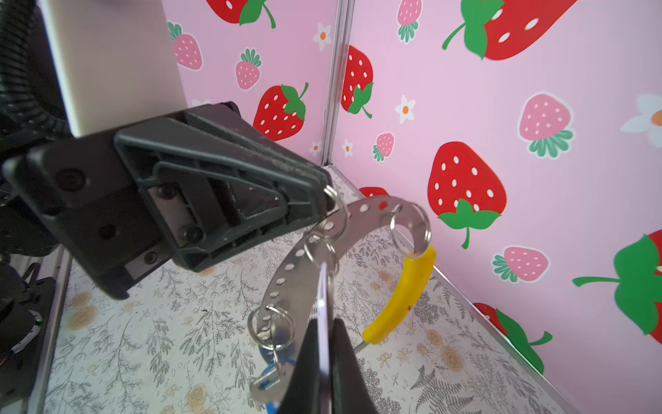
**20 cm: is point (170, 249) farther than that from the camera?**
No.

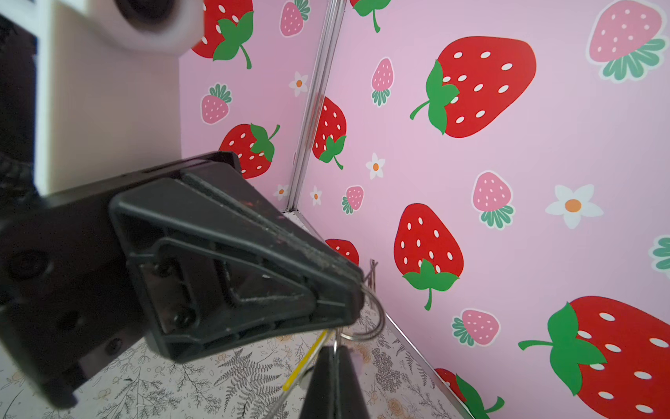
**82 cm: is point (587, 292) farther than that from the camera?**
No.

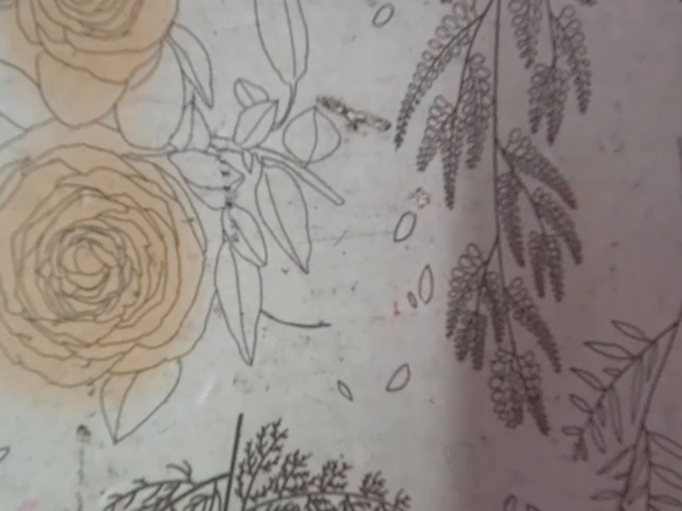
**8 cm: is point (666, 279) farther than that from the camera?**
Yes.

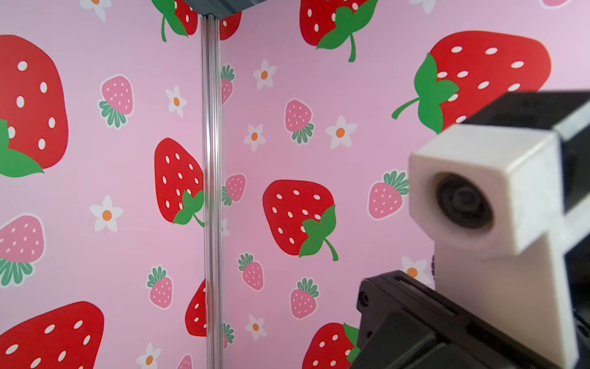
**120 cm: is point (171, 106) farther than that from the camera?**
No.

